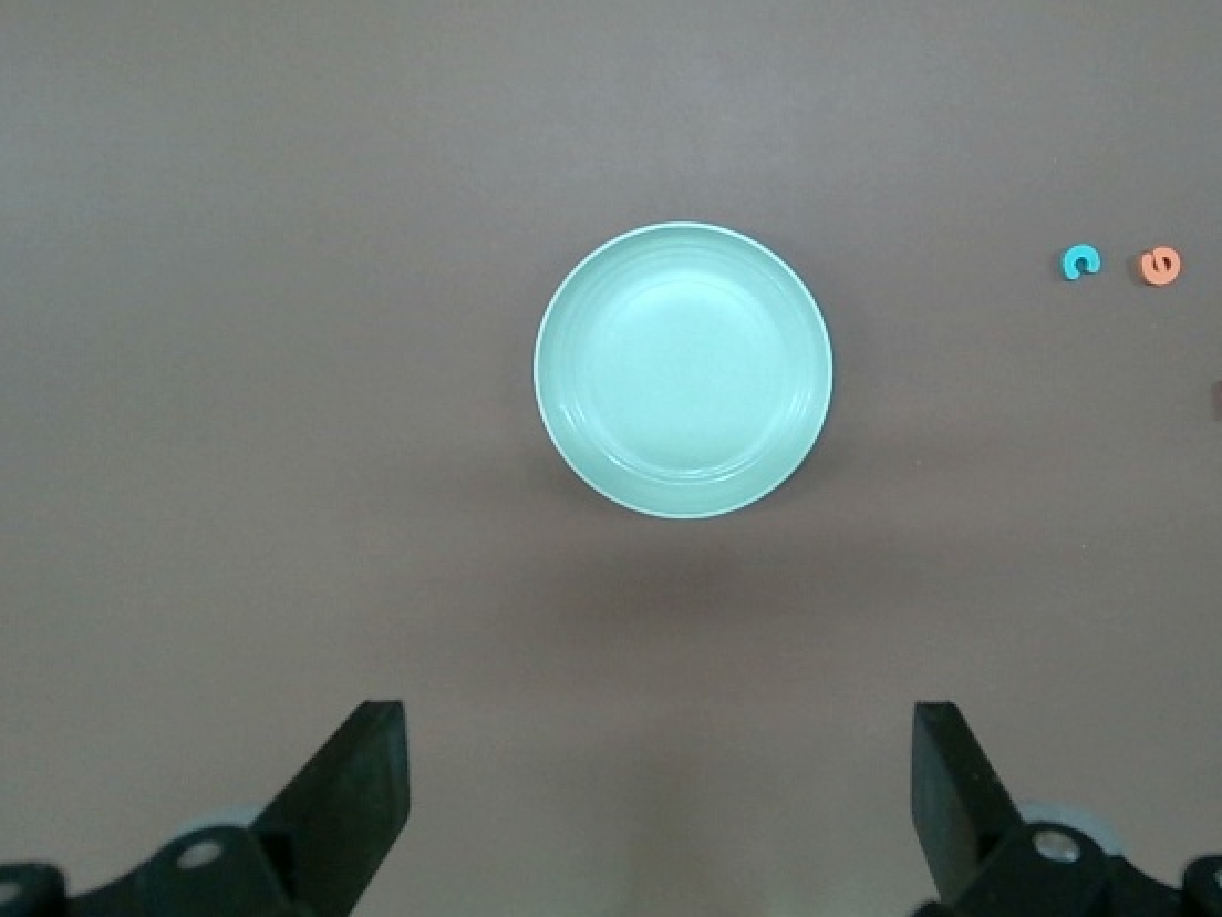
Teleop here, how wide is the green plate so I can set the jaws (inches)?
It measures about 7.8 inches.
